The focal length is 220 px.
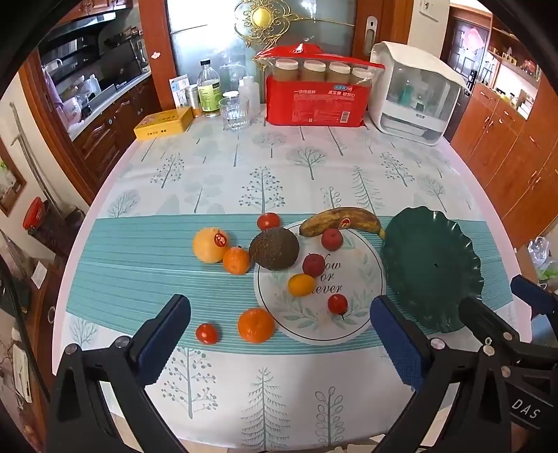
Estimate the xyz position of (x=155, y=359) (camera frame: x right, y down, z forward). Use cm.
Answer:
(-5.1, 5.2, 6.8)

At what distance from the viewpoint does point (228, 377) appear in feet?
0.760

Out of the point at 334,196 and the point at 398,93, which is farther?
the point at 398,93

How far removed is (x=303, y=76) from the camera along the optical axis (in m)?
0.418

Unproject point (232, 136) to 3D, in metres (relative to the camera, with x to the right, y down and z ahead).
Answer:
(-0.122, -0.267, 0.521)

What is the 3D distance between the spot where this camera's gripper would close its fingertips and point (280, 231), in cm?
16.1

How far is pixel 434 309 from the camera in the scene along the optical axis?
0.260 m

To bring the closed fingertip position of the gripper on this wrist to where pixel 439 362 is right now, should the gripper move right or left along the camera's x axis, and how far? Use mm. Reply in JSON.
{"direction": "right", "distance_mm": 59}

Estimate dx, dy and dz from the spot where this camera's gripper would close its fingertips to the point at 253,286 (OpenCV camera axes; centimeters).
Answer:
(-3.5, 3.8, 17.4)

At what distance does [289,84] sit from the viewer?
16.79 inches

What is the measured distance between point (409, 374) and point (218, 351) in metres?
0.253

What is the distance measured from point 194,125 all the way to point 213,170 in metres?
0.268

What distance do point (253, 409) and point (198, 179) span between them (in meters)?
0.432

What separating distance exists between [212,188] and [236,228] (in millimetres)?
116

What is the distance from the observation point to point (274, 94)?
1.499 ft

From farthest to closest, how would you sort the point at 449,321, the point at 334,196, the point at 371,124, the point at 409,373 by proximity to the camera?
1. the point at 371,124
2. the point at 334,196
3. the point at 449,321
4. the point at 409,373

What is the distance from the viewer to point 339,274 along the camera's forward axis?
1.031 ft

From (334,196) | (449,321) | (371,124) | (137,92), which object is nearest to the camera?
(449,321)

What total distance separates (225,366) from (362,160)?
505 millimetres

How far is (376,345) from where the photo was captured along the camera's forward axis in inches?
9.94

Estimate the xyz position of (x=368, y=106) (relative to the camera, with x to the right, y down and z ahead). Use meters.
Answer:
(0.303, -0.435, 0.575)

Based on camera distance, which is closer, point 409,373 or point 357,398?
point 409,373

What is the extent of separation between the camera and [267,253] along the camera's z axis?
277 millimetres

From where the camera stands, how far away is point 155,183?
427 mm

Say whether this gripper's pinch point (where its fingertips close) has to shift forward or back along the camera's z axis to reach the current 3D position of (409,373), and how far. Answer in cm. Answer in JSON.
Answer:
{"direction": "back", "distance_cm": 6.9}

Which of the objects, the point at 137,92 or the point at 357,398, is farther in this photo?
the point at 137,92

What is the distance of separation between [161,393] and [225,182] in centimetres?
39.8
